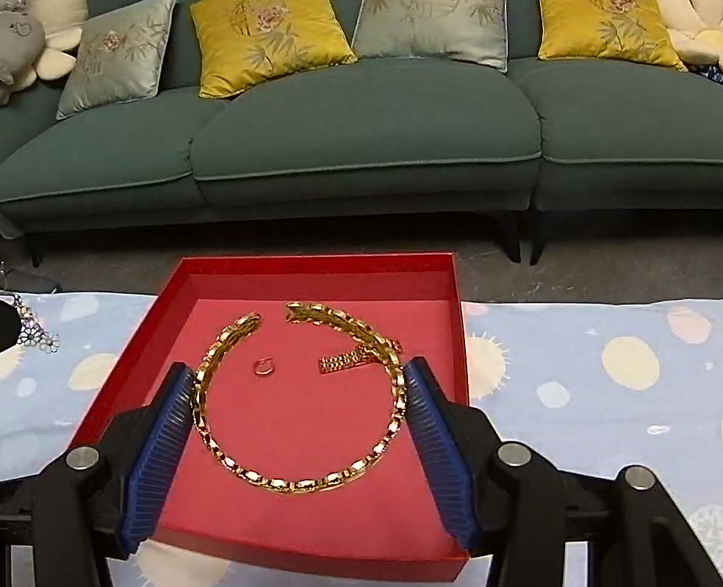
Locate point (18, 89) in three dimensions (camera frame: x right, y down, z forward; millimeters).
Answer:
(-1060, -629, 1006)

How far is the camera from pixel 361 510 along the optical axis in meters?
0.25

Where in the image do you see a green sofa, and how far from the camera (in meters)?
(369,126), 0.811 meters

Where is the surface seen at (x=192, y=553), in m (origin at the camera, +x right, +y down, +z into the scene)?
(-0.094, 0.161, 0.228)

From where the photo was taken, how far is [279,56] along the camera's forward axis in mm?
1032

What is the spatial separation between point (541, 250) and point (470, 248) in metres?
0.18

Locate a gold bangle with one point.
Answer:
[295,483]

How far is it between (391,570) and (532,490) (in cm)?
16.5

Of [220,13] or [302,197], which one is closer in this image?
[302,197]

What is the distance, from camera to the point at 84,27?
1165 mm

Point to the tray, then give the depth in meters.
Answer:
(317, 273), 0.383 meters

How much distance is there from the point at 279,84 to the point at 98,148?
1.547 ft

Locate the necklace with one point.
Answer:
[31,332]

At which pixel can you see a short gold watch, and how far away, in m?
[350,361], 0.344 m

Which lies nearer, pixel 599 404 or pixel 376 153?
pixel 599 404

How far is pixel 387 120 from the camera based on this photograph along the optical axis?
812 mm

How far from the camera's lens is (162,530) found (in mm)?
206

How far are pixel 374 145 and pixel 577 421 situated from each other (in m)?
0.65

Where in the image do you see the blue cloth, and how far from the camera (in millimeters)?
(663,435), 256 millimeters

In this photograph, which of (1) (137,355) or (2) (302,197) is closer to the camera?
(1) (137,355)

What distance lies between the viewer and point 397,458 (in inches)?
10.96

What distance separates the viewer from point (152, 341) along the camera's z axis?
337 mm

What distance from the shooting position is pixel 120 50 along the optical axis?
1.07 m
